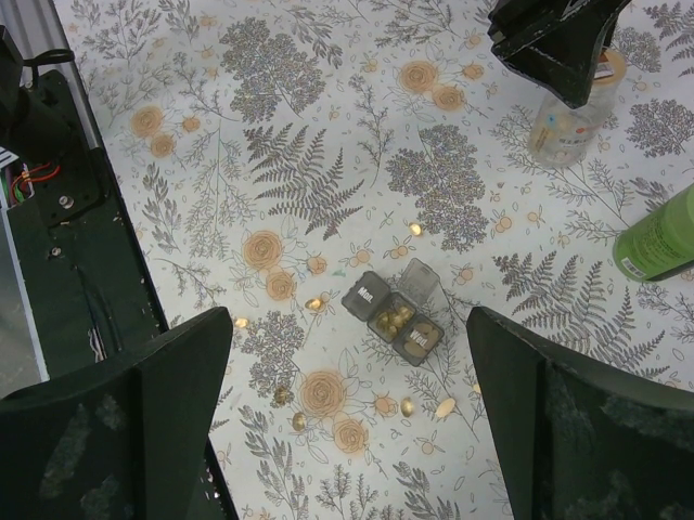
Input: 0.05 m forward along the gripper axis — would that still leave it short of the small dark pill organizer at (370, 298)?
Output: yes
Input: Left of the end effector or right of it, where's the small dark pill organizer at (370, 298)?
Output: Should be right.
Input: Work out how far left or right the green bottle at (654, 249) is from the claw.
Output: For the green bottle at (654, 249): 22.2 cm right.
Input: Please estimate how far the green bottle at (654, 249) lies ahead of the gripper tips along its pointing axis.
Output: Approx. 12.2 cm.
